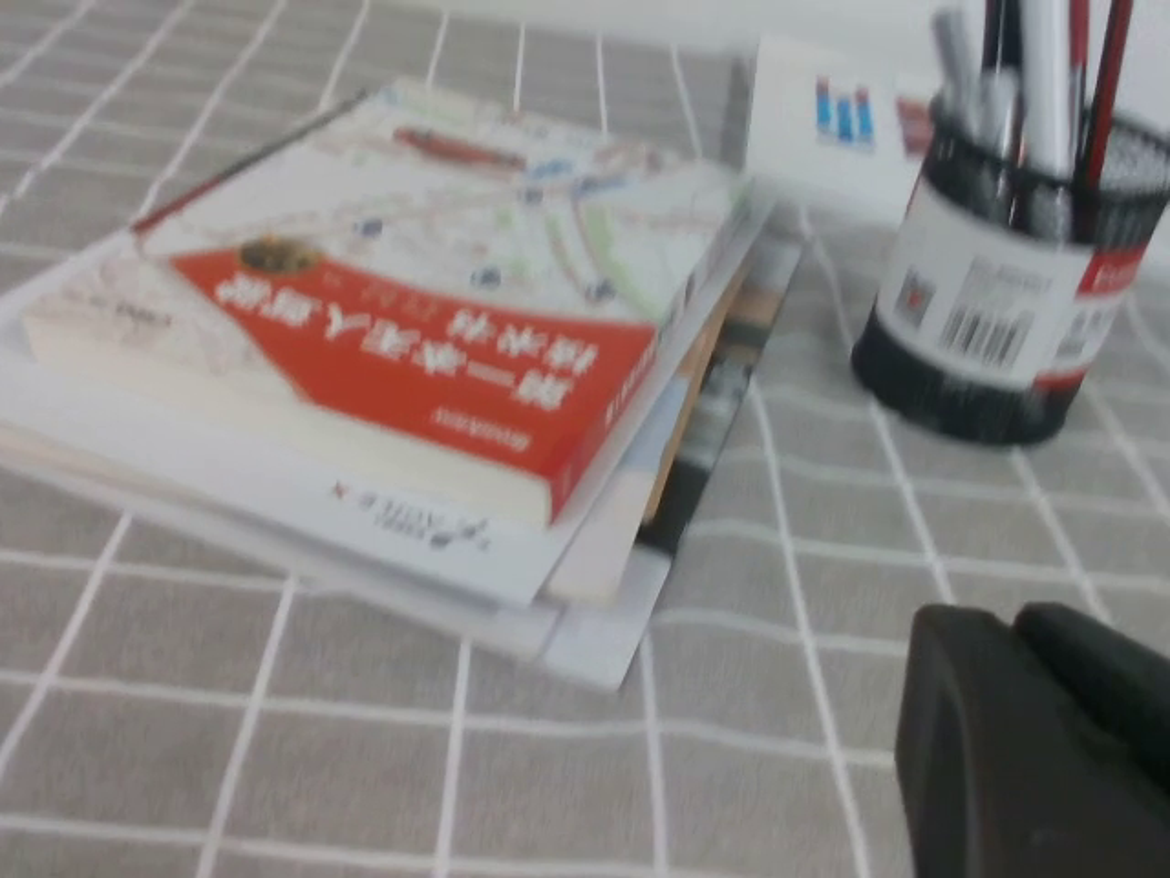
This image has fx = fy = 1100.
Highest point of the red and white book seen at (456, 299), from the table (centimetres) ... 3.4
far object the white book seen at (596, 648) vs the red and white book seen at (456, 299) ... red and white book
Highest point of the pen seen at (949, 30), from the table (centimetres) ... 12.8
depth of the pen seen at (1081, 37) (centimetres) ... 39.3
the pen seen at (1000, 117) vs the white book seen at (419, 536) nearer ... white book
